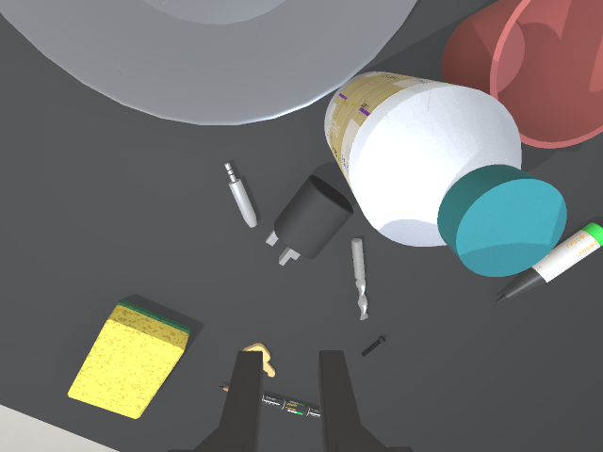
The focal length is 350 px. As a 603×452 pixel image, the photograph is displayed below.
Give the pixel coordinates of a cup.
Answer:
[535, 66]

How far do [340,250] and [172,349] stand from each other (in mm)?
159

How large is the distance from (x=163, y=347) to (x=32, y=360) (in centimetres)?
14.0

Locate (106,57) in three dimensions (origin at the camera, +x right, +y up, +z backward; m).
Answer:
(-0.112, 0.097, -0.203)

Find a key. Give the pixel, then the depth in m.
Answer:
(266,357), 0.328 m

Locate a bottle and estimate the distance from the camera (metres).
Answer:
(431, 165), 0.113 metres

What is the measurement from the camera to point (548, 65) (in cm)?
20.8

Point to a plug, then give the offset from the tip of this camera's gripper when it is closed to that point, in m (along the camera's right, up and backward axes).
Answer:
[310, 219], offset (0.010, 0.058, -0.097)

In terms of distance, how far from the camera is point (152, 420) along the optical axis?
0.364 m

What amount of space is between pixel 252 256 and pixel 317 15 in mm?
174

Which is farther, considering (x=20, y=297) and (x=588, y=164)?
(x=20, y=297)

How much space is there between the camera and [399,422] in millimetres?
386

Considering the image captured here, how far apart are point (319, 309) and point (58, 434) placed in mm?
1732

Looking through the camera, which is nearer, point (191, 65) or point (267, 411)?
point (191, 65)

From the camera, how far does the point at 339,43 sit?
20.6 cm

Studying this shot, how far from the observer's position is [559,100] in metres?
0.195

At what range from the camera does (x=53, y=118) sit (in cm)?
23.0

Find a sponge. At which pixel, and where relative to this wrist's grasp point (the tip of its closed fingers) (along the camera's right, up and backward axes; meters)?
(129, 360), offset (-0.137, -0.056, -0.154)

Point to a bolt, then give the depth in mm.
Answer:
(374, 346), 328 mm

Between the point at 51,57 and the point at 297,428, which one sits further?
the point at 297,428

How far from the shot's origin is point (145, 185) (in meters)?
0.254

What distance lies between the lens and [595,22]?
0.576ft

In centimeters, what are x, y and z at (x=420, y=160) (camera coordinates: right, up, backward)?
(3.9, 2.2, -11.6)
